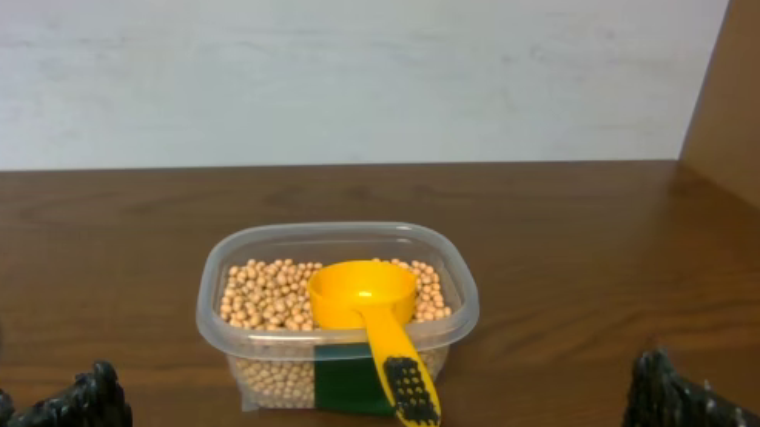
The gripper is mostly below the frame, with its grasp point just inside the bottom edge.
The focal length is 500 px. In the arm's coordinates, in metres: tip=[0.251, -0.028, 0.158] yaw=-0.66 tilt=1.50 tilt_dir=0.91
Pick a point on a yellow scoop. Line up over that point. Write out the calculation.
Yellow scoop: at (366, 285)
Spot straight below the gripper: below the picture
Error right in the picture: about 0.001 m
Error up in the picture: about 0.201 m
Picture right, in the arm's axes = (cos(yaw), sin(yaw)) = (cos(-0.66), sin(-0.66)) = (0.790, -0.613)
Picture up, in the arm's axes = (-sin(yaw), cos(yaw)) = (0.613, 0.790)
Move = error right * picture right + error up * picture up = 0.001 * (0.790, -0.613) + 0.201 * (0.613, 0.790) = (0.124, 0.158) m
Target = tip + move = (0.251, -0.028) + (0.124, 0.158) = (0.375, 0.130) m
Length of the move = sqrt(0.124^2 + 0.158^2) = 0.201 m
Lined up to begin with (within 0.02 m)? 0.201 >= 0.02, so no
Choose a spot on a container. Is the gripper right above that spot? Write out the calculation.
Container: at (318, 361)
Spot straight below the gripper: below the picture
Error right in the picture: about -0.024 m
Error up in the picture: about 0.136 m
Picture right, in the arm's axes = (cos(yaw), sin(yaw)) = (cos(-0.66), sin(-0.66)) = (0.790, -0.613)
Picture up, in the arm's axes = (-sin(yaw), cos(yaw)) = (0.613, 0.790)
Move = error right * picture right + error up * picture up = -0.024 * (0.790, -0.613) + 0.136 * (0.613, 0.790) = (0.064, 0.122) m
Target = tip + move = (0.251, -0.028) + (0.064, 0.122) = (0.315, 0.094) m
Length of the move = sqrt(0.064^2 + 0.122^2) = 0.138 m
Lined up (within 0.02 m)? 0.138 >= 0.02, so no
